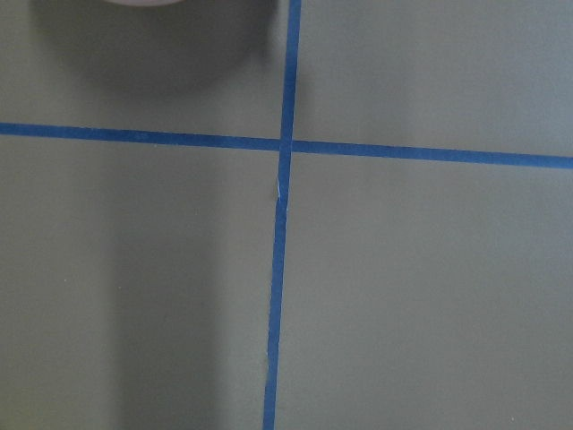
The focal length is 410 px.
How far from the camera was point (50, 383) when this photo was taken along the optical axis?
0.347 meters

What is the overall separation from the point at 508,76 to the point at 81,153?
14.20 inches

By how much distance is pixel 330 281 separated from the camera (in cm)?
35.0

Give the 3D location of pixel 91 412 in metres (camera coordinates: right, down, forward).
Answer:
(-0.166, 0.168, 0.349)

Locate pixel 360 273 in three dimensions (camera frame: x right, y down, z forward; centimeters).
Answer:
(6.2, 5.1, 35.0)

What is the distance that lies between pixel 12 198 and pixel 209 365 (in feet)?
0.703

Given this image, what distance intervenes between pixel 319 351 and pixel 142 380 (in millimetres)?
151

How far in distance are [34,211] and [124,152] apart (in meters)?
0.089

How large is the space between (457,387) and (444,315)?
0.211ft

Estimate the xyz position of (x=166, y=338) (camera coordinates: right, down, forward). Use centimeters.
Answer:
(-10.2, 10.5, 34.8)

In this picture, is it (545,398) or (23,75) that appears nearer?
(23,75)

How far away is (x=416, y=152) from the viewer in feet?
1.138

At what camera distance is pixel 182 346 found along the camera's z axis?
1.145 feet

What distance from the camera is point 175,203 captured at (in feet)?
1.129

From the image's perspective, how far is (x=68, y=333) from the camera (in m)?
0.346

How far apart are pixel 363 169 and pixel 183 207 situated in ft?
0.505

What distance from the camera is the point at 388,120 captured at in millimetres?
345

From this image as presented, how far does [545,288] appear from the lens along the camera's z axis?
355 mm

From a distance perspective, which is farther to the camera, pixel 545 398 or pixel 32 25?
pixel 545 398

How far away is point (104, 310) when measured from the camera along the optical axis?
0.346 meters

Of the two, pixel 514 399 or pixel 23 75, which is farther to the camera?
pixel 514 399
